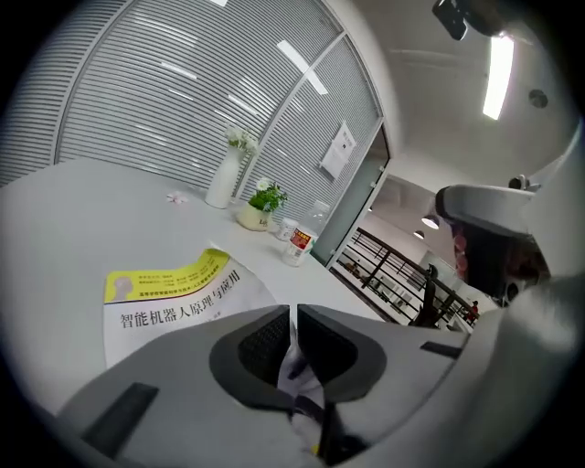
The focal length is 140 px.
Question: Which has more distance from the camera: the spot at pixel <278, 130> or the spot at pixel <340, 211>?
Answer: The spot at pixel <340, 211>

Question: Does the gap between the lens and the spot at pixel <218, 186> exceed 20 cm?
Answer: Yes

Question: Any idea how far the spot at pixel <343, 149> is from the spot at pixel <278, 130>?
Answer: 72.1 cm

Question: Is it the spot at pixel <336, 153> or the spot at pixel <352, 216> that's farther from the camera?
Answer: The spot at pixel <352, 216>

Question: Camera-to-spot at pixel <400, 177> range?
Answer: 198.4 cm

